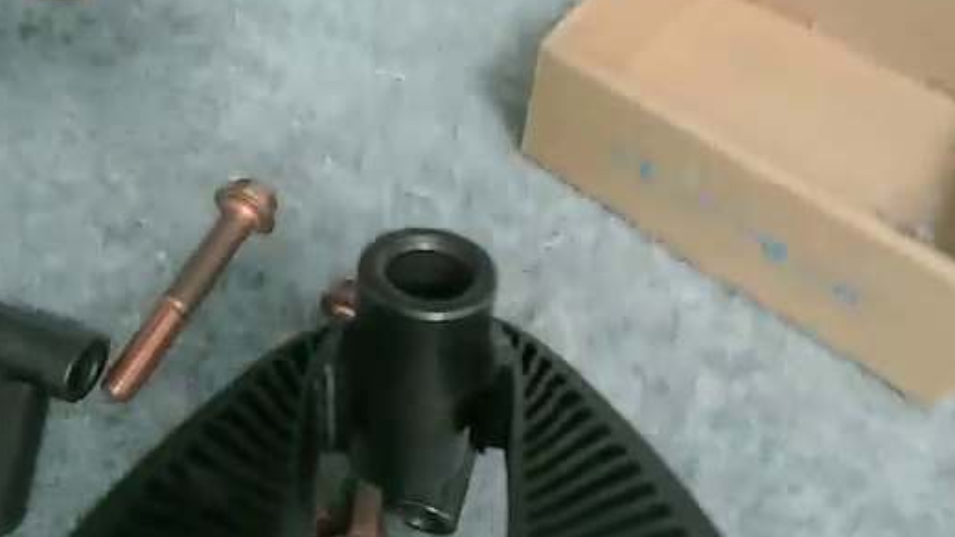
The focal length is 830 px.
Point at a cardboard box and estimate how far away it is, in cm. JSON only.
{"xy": [788, 92], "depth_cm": 33.3}
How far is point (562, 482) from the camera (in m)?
0.093
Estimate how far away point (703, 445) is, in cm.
23.2
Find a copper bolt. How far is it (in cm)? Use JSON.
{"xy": [247, 203], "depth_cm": 26.0}
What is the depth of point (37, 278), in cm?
24.9
